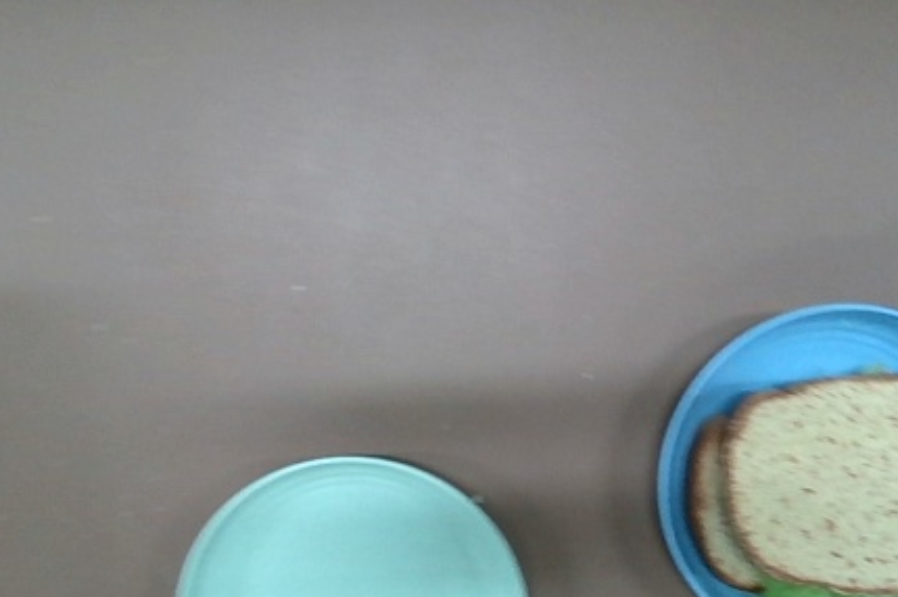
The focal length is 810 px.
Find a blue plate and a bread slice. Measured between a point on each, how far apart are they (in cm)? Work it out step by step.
Blue plate: at (821, 341), depth ≈ 45.2 cm
Bread slice: at (873, 485), depth ≈ 40.8 cm
Gap in the image plane ≈ 7.3 cm
Depth gap = 45.2 − 40.8 = 4.4 cm
Distance = √(gap in the image plane² + depth gap²) = √(7.3² + 4.4²) = 8.5 cm
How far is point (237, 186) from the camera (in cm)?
46.2
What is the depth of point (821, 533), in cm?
41.2
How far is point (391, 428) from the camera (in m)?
0.471
